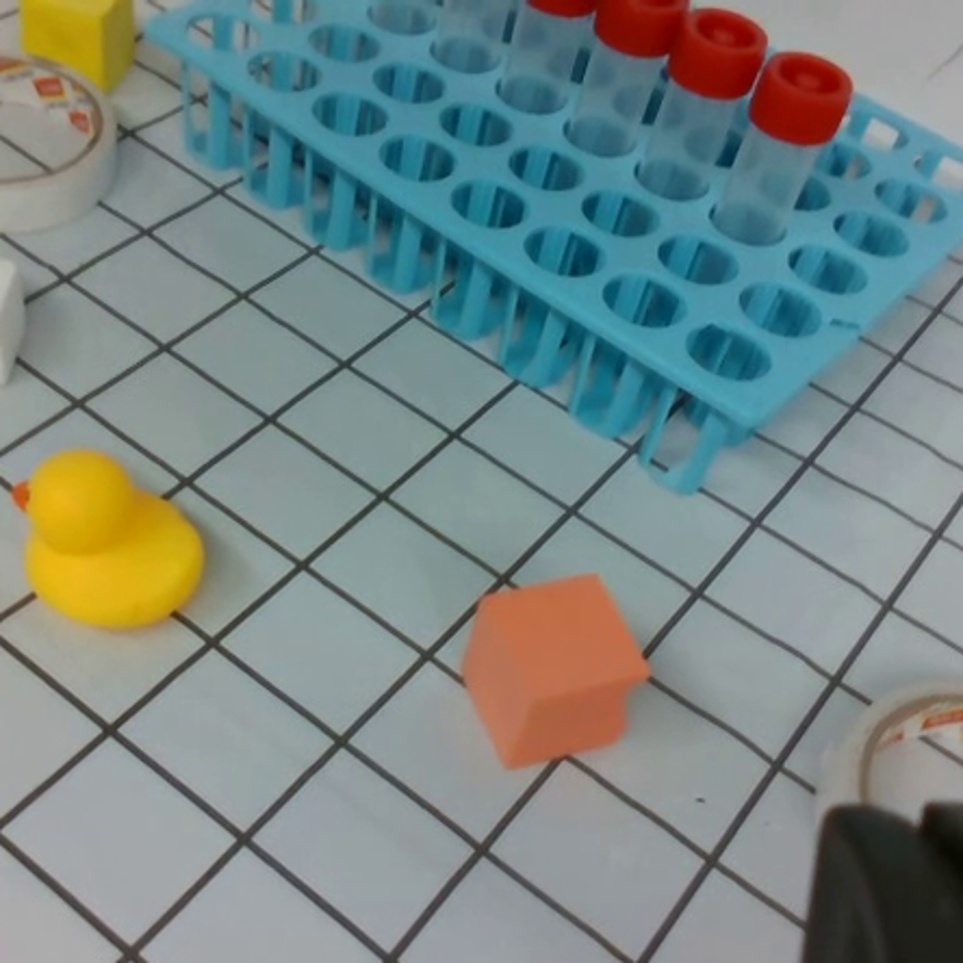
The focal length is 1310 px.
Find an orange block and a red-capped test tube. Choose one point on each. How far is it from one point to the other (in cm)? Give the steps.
Orange block: at (551, 666), depth ≈ 34.0 cm
Red-capped test tube: at (803, 96), depth ≈ 42.7 cm
Gap across the image ≈ 19.9 cm
Depth gap = 42.7 - 34.0 = 8.7 cm
Distance = sqrt(gap across the image^2 + depth gap^2) = sqrt(19.9^2 + 8.7^2) = 21.7 cm
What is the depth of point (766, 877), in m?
0.35
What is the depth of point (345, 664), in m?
0.38
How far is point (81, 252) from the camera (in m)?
0.48
